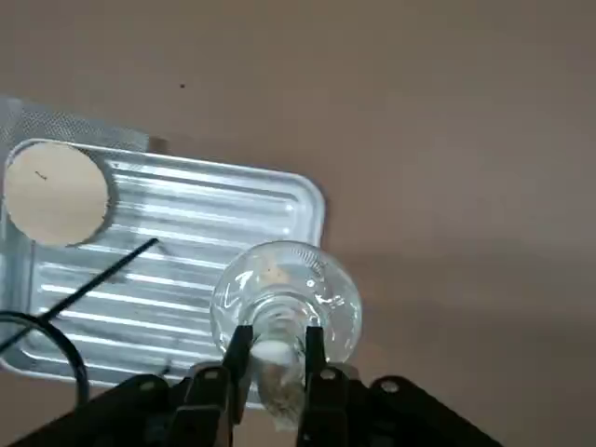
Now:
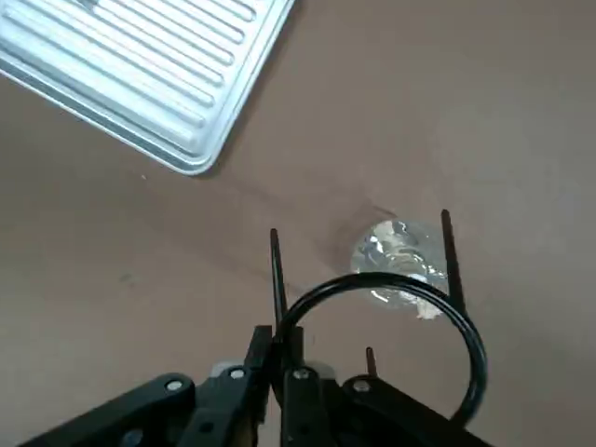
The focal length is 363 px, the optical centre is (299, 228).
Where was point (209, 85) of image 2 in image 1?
hidden
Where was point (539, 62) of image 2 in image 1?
[574, 173]
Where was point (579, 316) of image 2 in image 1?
out of view
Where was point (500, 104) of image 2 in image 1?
[554, 223]
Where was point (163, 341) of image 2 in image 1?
out of view
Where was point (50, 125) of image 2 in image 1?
hidden
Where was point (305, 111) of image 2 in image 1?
[368, 298]
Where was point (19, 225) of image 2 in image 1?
out of view
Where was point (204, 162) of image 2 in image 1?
hidden
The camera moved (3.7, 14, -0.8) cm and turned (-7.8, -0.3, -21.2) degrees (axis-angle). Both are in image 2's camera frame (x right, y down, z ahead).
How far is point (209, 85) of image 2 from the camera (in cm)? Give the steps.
Match in image 1: hidden, so can't triangulate
Depth by eye ≈ 32.0 cm
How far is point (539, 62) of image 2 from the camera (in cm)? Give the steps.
Match in image 1: (574, 173)
Lens distortion: small
With the camera's turn undone = (574, 173) rotated by (7.8, 0.3, 21.2) degrees = (590, 229)
Disparity in y = 229 - 62 = 167 px
Pixels from centre = 229 - 228 = 1 px
Depth = (focal length × move down - pixels from centre × move ahead) / disparity = (363 × 14 - 1 × (-0.8)) / 167 = (5082 - (-0.8)) / 167 = 5082.8 / 167 = 30.4 cm
